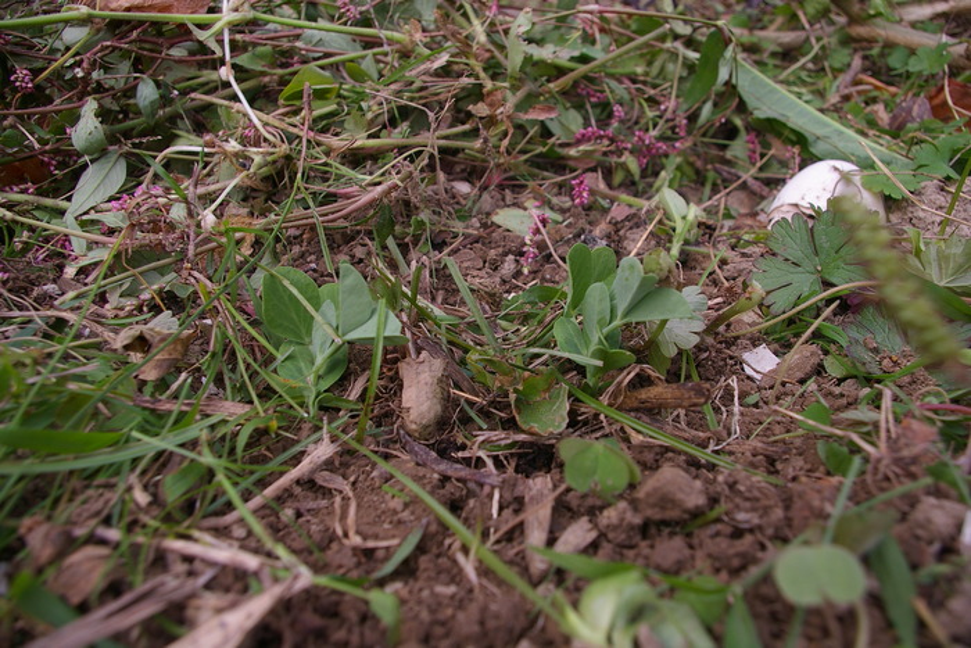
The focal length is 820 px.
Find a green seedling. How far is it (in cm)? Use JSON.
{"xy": [319, 325], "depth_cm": 27.1}
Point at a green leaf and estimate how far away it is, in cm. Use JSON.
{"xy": [808, 121], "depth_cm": 39.8}
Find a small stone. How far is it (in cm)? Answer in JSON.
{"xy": [670, 496], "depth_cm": 23.1}
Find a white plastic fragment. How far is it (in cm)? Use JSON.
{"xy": [823, 190], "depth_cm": 34.3}
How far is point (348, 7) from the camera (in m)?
0.368
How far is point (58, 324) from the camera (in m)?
0.289
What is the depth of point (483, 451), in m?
0.266
